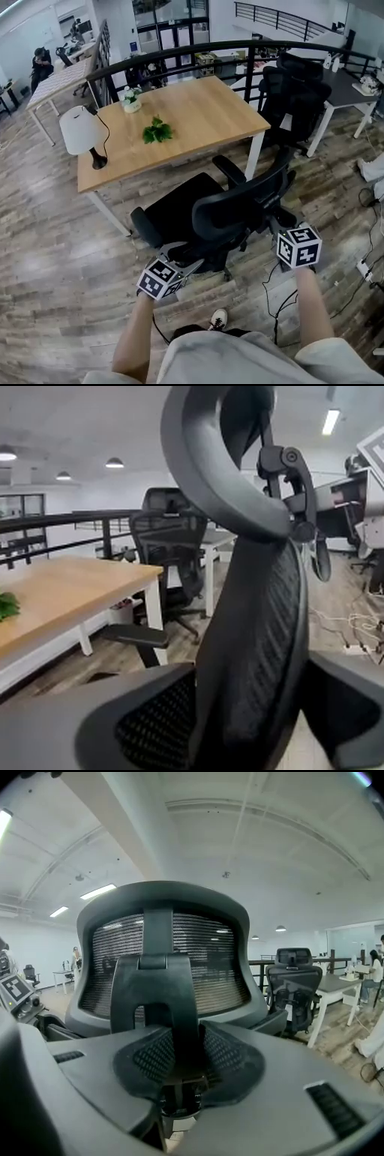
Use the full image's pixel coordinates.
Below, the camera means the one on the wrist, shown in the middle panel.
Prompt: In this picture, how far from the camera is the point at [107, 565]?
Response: Close to 106.3 cm.

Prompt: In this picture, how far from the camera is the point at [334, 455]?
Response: Close to 374.1 cm.

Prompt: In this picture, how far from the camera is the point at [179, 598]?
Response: Close to 149.8 cm.

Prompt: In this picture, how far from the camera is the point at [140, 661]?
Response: Close to 148.3 cm.

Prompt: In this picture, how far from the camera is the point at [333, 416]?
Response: Close to 232.1 cm.

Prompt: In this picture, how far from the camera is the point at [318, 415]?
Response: Close to 305.1 cm.

